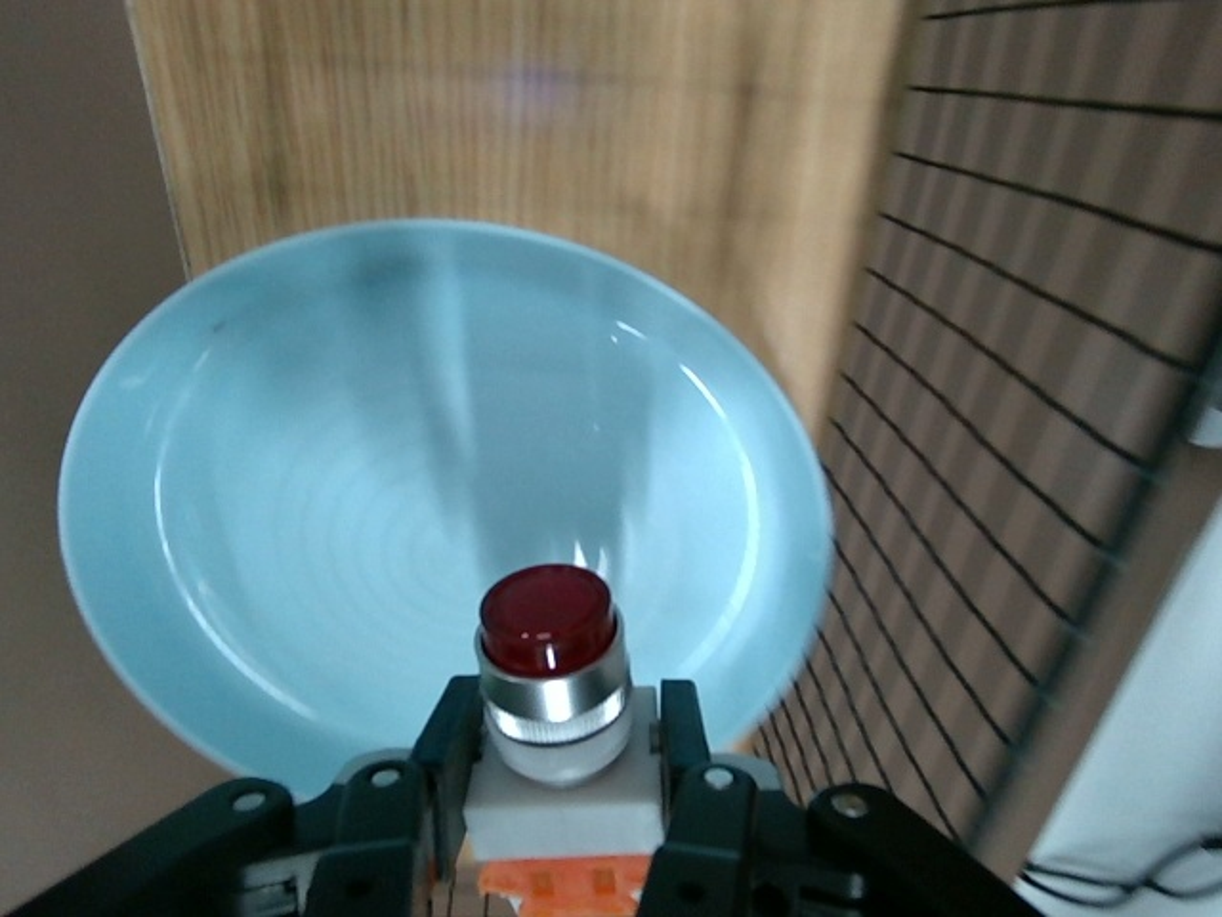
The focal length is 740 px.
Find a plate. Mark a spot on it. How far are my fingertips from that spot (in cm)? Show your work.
Where the fingertips would meet: at (570, 747), depth ≈ 16.4 cm
Plate: at (344, 478), depth ≈ 19.1 cm
Ahead = object depth − fingertip depth = 19.1 − 16.4 = 2.7 cm
Right of the fingertips ≈ -6.0 cm
Down from the fingertips ≈ -5.9 cm
Total distance = √(ahead² + right² + down²) = √(2.7² + (-6.0)² + (-5.9)²) = 8.8 cm
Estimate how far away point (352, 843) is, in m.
0.100
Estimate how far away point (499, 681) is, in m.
0.125
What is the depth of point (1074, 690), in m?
0.113
